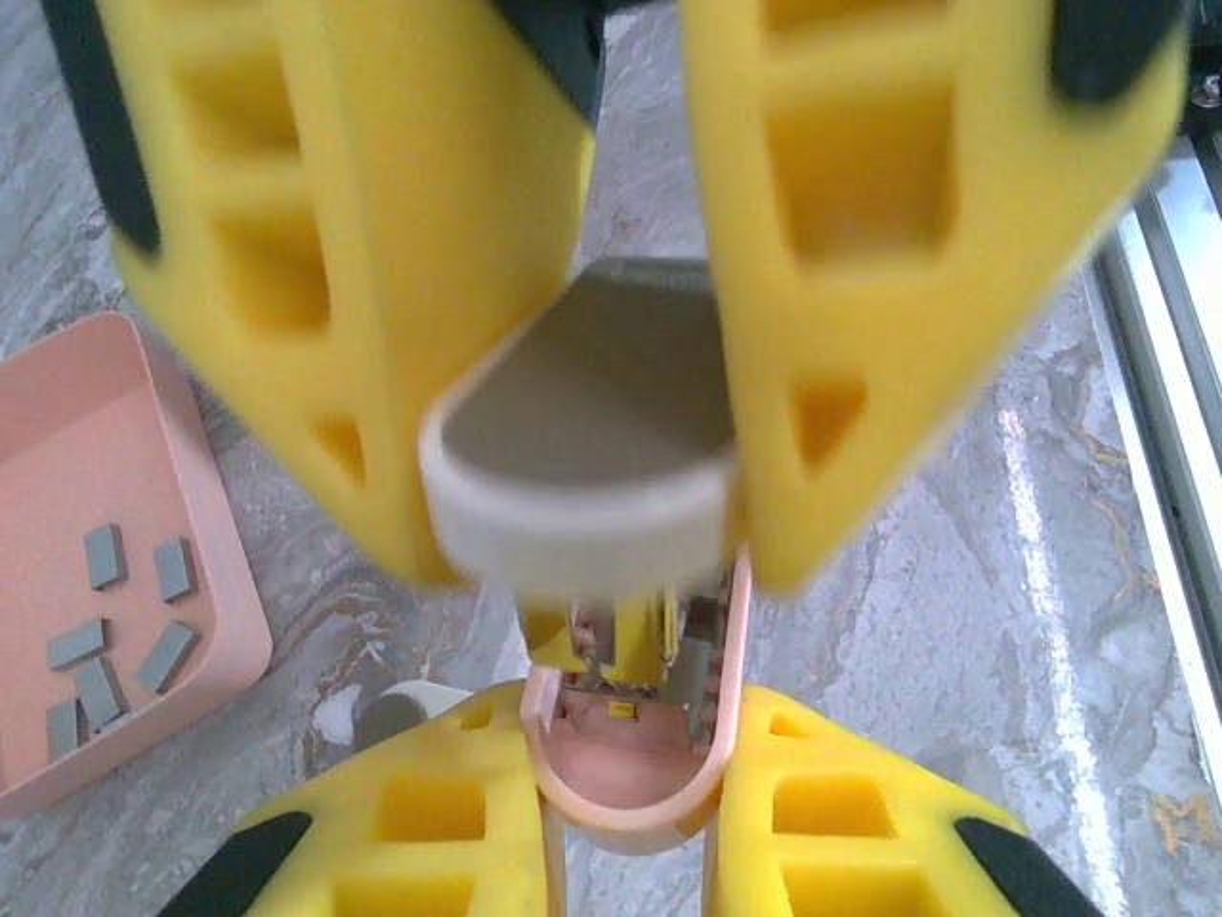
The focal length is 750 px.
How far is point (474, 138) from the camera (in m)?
0.061
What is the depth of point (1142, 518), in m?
0.258
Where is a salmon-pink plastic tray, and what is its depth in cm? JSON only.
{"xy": [104, 444], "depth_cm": 34.7}
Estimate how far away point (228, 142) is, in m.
0.052
